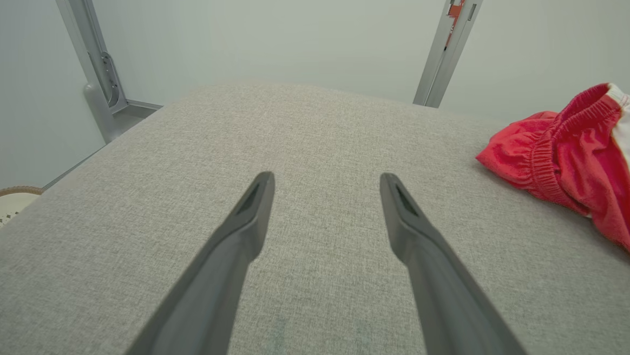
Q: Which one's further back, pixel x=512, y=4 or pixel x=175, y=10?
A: pixel x=175, y=10
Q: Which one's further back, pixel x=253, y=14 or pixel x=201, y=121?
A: pixel x=253, y=14
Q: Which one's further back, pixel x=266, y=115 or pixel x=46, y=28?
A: pixel x=46, y=28
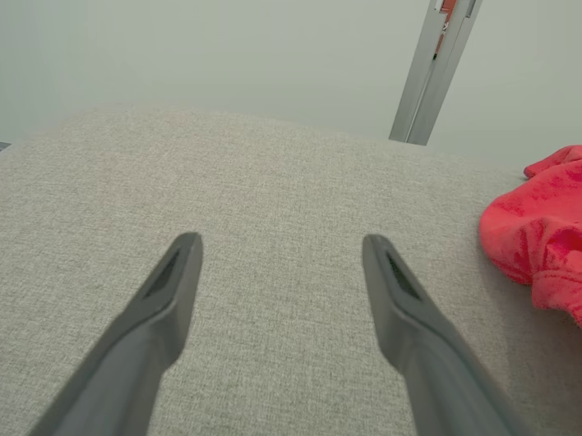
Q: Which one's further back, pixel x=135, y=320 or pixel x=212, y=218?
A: pixel x=212, y=218
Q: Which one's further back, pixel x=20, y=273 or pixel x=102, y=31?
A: pixel x=102, y=31
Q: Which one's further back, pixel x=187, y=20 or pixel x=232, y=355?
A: pixel x=187, y=20
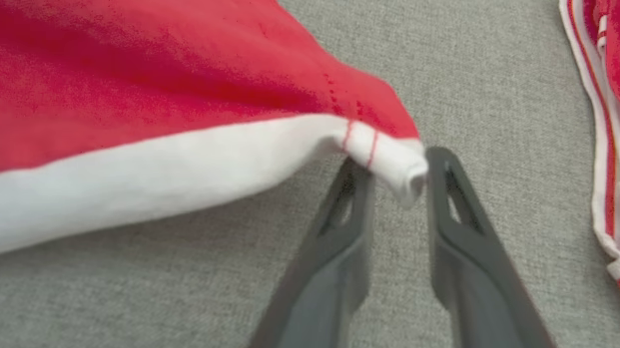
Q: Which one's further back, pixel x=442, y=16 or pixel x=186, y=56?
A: pixel x=442, y=16
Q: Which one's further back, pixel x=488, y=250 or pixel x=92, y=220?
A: pixel x=92, y=220
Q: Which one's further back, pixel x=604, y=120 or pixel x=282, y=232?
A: pixel x=604, y=120
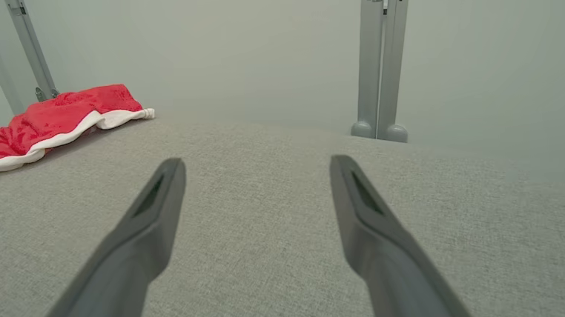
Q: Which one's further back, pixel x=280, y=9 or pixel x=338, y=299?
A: pixel x=280, y=9
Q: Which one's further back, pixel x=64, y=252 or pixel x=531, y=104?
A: pixel x=531, y=104
